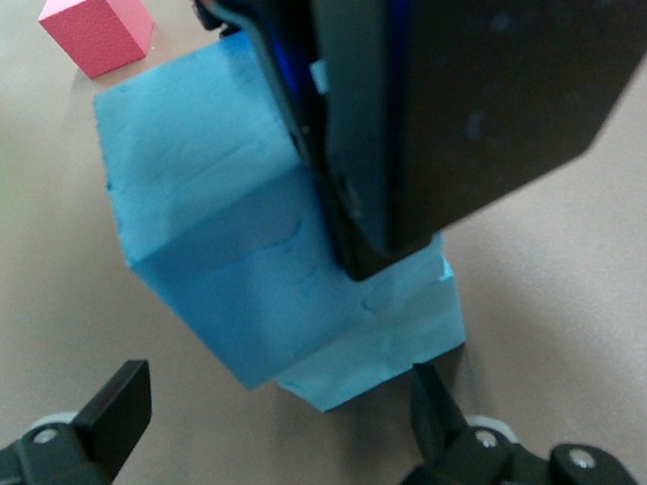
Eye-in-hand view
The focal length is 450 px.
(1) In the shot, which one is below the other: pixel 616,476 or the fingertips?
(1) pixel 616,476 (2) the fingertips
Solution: 1
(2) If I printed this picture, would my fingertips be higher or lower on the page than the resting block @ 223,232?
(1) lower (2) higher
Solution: 1
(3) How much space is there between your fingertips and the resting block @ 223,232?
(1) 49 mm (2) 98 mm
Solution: 2
